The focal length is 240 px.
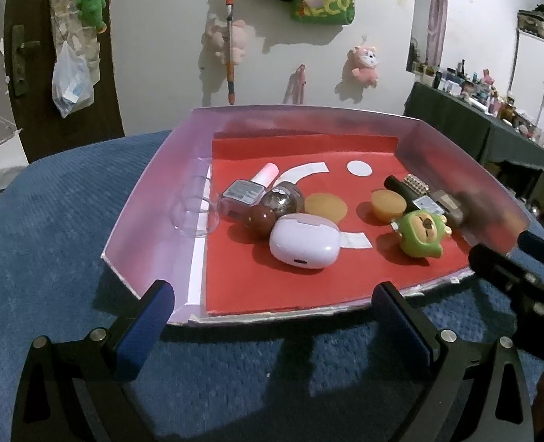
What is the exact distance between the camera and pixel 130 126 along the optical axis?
3.984 ft

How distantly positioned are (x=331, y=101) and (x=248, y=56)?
0.551 m

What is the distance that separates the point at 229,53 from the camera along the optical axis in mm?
938

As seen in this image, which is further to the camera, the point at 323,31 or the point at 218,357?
the point at 323,31

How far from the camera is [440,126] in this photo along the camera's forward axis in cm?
105.0

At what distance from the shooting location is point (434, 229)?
0.535 feet

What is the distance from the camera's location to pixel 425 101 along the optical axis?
1126 millimetres

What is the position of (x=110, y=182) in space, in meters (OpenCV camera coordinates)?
(-0.202, -0.047, 0.251)

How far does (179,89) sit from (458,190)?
4.422ft

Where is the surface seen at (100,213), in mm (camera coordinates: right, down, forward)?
(-181, -7, 209)

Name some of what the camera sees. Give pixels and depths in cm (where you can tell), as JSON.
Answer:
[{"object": "clear plastic cup", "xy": [195, 215]}, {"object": "lilac earbud case", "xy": [305, 242], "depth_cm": 16.2}]

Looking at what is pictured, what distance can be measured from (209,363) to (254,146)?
0.236 metres

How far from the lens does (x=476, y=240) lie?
197mm

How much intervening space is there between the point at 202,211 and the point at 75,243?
136 mm

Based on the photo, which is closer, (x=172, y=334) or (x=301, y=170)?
(x=172, y=334)

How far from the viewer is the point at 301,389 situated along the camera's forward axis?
11.2 cm

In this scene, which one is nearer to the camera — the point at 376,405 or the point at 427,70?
the point at 376,405

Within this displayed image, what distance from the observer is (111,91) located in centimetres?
97.9
